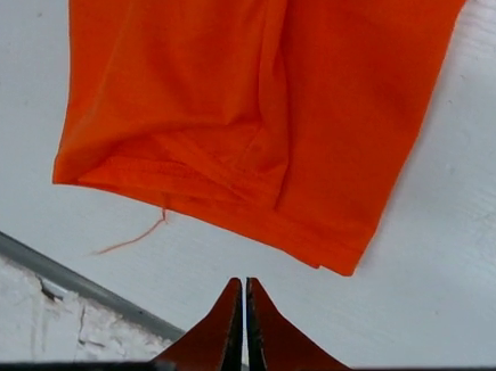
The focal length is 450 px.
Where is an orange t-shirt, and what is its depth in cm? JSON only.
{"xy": [252, 81], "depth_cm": 22.8}
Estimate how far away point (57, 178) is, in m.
0.283
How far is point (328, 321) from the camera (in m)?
0.269
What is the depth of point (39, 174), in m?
0.306
